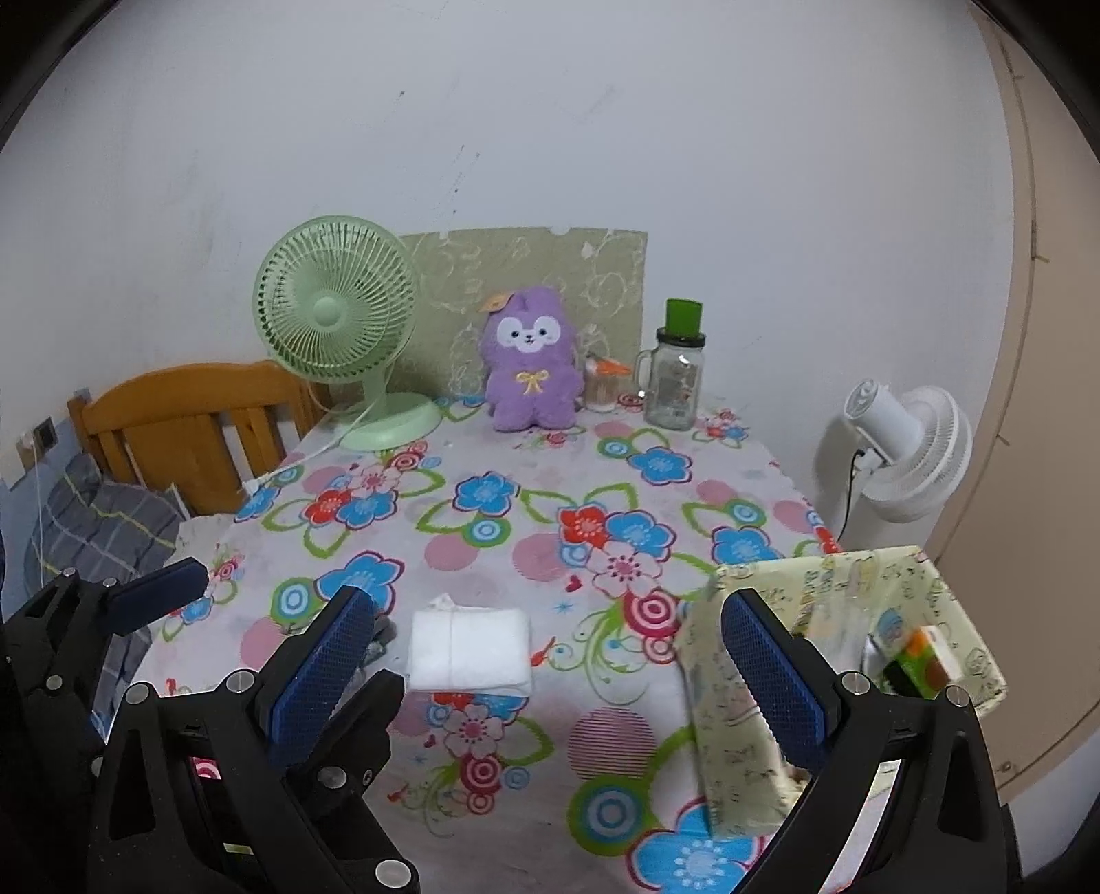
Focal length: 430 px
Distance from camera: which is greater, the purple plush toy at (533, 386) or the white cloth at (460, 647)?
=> The purple plush toy
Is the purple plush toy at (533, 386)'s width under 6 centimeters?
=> Nope
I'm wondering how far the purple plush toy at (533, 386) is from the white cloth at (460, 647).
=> 38.9 centimeters
